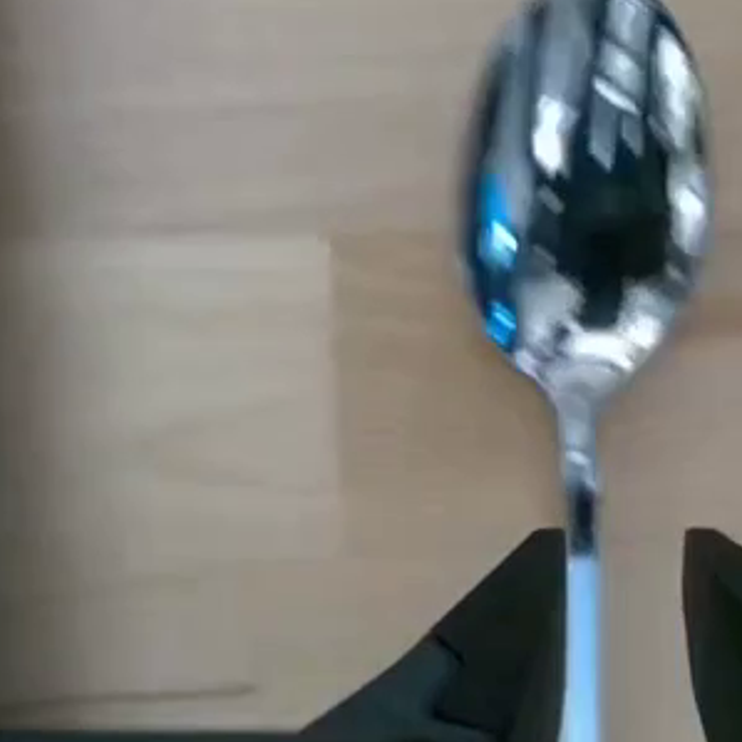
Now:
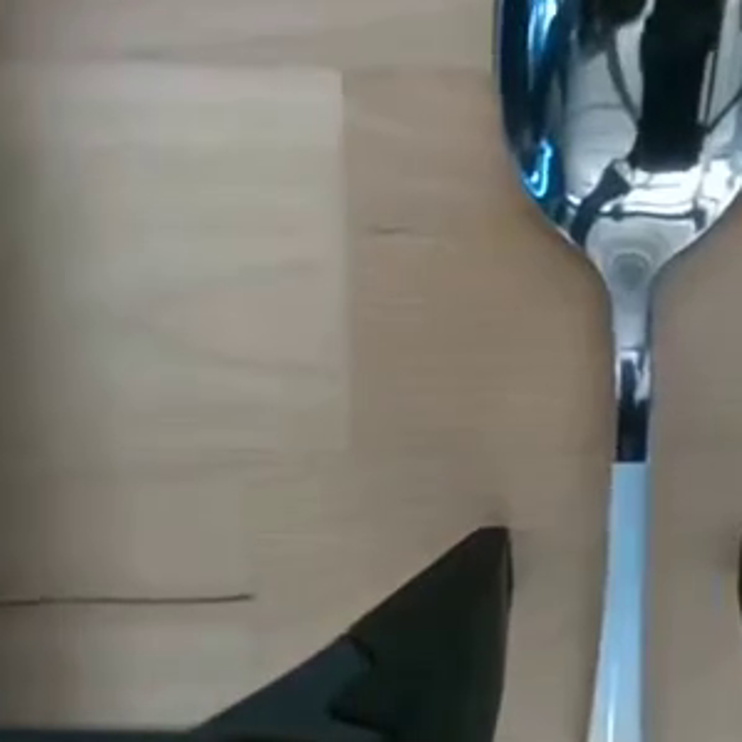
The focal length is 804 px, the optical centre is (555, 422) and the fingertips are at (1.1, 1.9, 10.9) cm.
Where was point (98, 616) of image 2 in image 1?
[117, 712]
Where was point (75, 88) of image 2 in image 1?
[99, 258]
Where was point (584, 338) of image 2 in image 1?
[538, 452]
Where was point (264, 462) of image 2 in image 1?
[265, 567]
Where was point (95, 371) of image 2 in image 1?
[115, 494]
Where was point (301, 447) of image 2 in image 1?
[298, 553]
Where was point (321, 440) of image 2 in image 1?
[316, 546]
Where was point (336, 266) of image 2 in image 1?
[326, 399]
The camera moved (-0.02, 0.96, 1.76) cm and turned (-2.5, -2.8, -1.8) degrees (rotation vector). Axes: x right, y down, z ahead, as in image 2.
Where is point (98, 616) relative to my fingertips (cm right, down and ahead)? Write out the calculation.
In image 1: (117, 712)
Lens distortion: small
With the camera's turn undone = (117, 712) rotated by (2.5, 2.8, 1.8) degrees = (164, 654)
Shift in x = 164 - 98 = 66 px
Pixels from centre = 164 - 555 = -391 px
Depth = (focal length * move right - pixels from centre * move ahead) / shift = (804 * (-0.02) - (-391) * 1.76) / 66 = (-16.08 - (-688.16)) / 66 = 672.08 / 66 = 10.2 cm
Right of the camera = (x - centre x) * depth / focal length = (98 - 555) * 10.2 / 804 = -5.8 cm
Down from the camera = (y - centre y) * depth / focal length = (616 - 422) * 10.2 / 804 = 2.5 cm
Offset = (right, down, depth) - fingertips = (-5.8, 2.5, 10.2) - (1.1, 1.9, 10.9) = (-6.9, 0.6, -0.7) cm
Between the fingers? no
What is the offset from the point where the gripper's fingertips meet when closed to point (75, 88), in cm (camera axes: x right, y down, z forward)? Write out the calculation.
In image 1: (99, 258)
Lens distortion: small
With the camera's turn undone = (99, 258) rotated by (2.5, 2.8, 1.8) degrees = (151, 212)
Shift in y = 212 - 88 = 124 px
Pixels from centre = 212 - 422 = -210 px
Depth = (focal length * move down - pixels from centre * move ahead) / shift = (804 * 0.96 - (-210) * 1.76) / 124 = (771.84 - (-369.6)) / 124 = 1141.44 / 124 = 9.2 cm
Right of the camera = (x - centre x) * depth / focal length = (75 - 555) * 9.2 / 804 = -5.5 cm
Down from the camera = (y - centre y) * depth / focal length = (88 - 422) * 9.2 / 804 = -3.8 cm
Offset = (right, down, depth) - fingertips = (-5.5, -3.8, 9.2) - (1.1, 1.9, 10.9) = (-6.6, -5.7, -1.7) cm
Between the fingers? no
